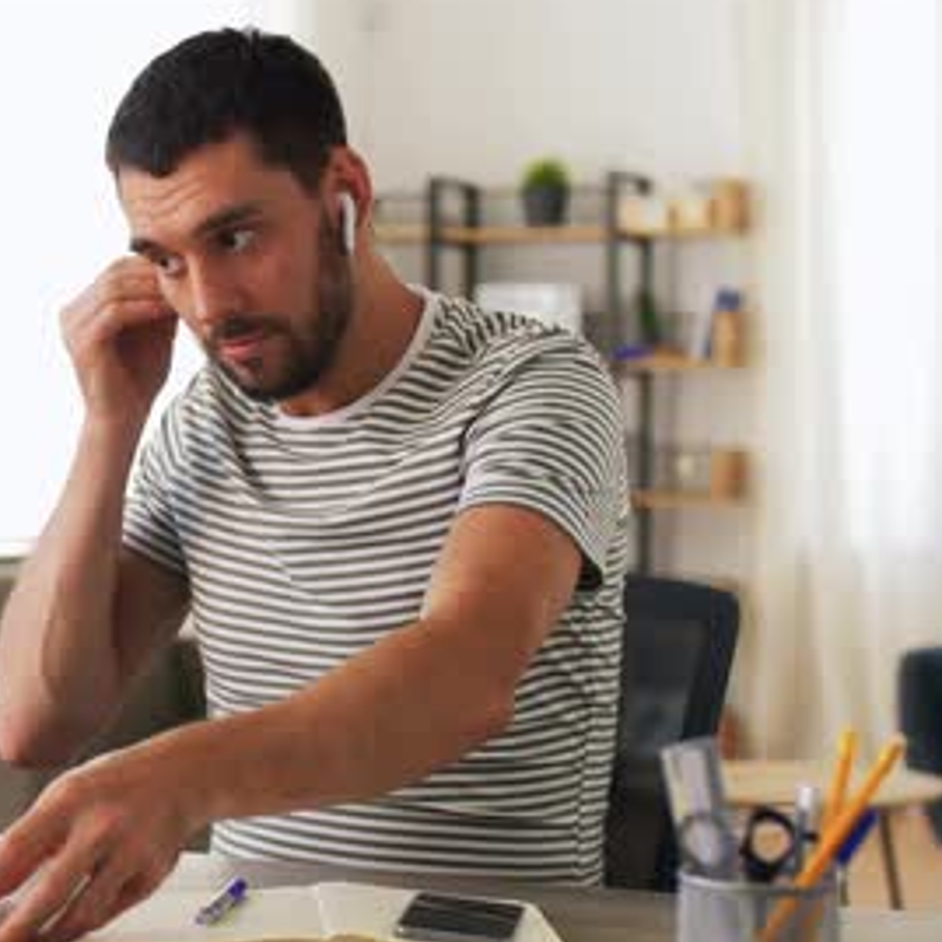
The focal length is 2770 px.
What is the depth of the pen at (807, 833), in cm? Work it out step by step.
Opposite edges: (809, 783), (799, 872)
True size across the line of sight ≈ 4.3 cm
Size in pixels = sqrt((809 - 799)^2 + (872 - 783)^2) = 90 px
Depth = focal length * true size / size in pixels = 2770 * 4.3 / 90 = 132.3 cm
